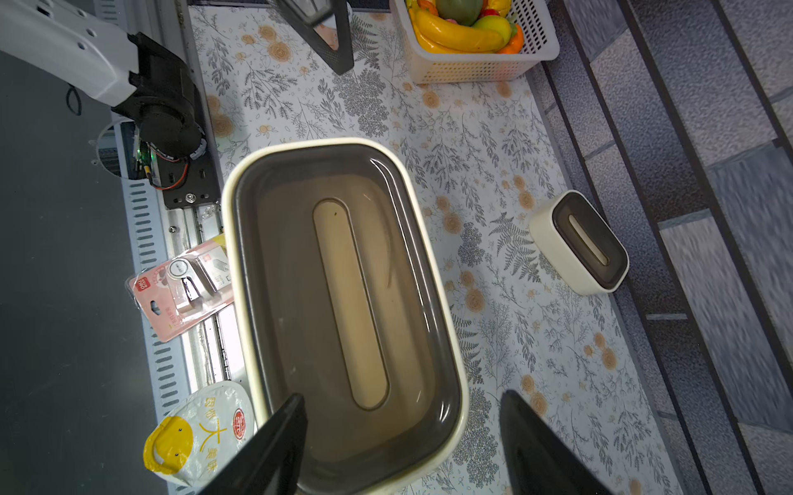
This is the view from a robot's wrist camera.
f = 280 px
The dark lid near (345, 312) is located 3.7in from the end effector's fingertips.
